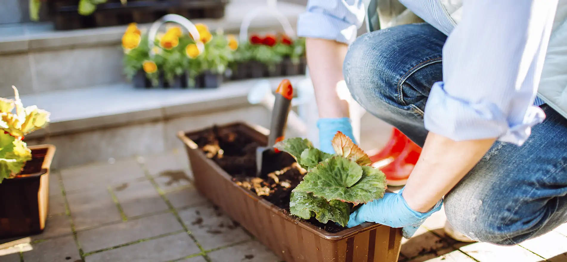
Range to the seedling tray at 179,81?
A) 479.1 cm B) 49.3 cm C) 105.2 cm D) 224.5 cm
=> D
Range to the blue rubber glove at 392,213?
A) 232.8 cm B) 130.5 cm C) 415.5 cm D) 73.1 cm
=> B
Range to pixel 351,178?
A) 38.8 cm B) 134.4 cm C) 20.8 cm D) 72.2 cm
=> B
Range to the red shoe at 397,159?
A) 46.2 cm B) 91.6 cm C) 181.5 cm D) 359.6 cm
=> C
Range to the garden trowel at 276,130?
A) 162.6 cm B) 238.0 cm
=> A
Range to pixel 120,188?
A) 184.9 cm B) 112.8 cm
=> A
